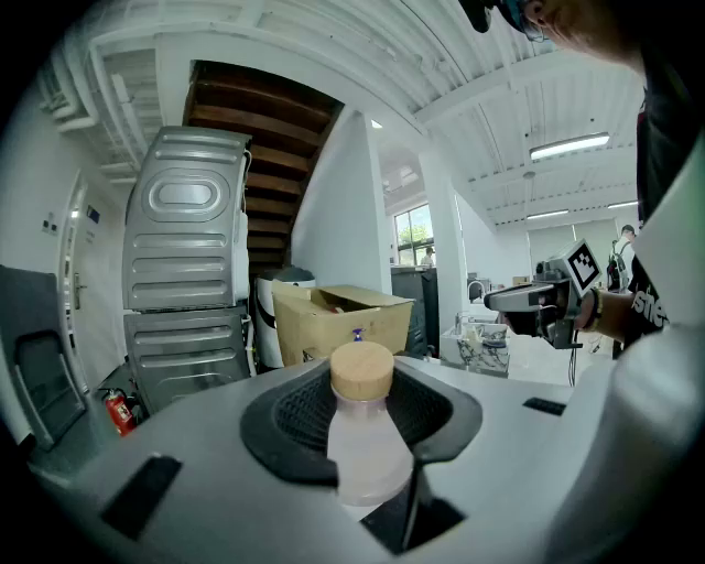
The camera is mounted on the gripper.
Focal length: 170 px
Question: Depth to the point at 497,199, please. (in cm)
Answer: 279.8 cm

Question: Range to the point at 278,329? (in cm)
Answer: 77.3 cm

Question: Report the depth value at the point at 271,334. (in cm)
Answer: 116.6 cm

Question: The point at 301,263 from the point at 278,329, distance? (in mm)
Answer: 1353 mm

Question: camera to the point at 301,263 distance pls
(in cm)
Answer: 201.7 cm

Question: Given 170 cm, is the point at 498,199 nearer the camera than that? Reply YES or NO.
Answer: NO

